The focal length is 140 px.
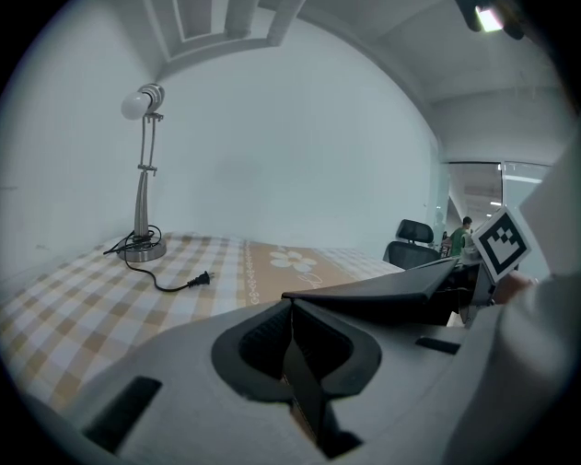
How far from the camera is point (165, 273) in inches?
9.72

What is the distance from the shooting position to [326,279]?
381 mm

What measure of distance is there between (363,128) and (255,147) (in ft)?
2.27

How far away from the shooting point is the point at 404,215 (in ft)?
3.34

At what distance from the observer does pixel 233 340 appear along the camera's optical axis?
0.05 metres

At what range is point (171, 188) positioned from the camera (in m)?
0.44

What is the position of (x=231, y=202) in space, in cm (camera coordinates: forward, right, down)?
(53.7, -24.2, -12.5)

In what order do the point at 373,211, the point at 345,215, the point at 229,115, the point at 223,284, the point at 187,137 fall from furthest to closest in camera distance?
1. the point at 373,211
2. the point at 345,215
3. the point at 229,115
4. the point at 187,137
5. the point at 223,284

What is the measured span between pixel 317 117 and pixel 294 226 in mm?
572

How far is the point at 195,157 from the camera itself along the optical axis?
1.466ft

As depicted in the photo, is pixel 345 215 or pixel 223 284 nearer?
pixel 223 284

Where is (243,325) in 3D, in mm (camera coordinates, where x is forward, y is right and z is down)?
(65, -25, 50)

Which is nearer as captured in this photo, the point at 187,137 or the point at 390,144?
the point at 187,137

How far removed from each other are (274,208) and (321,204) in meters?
0.24

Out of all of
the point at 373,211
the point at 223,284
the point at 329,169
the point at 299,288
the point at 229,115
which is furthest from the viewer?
the point at 373,211

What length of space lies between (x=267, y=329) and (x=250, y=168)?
1.916ft

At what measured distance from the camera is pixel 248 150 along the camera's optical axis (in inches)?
20.21

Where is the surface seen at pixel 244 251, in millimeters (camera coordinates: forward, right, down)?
(491, -168, 71)

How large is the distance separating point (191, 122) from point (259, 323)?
2.338 ft

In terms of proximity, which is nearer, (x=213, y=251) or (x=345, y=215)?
(x=213, y=251)

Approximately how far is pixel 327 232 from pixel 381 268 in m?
0.32

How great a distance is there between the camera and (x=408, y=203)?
1.02m

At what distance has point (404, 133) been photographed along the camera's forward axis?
865 millimetres
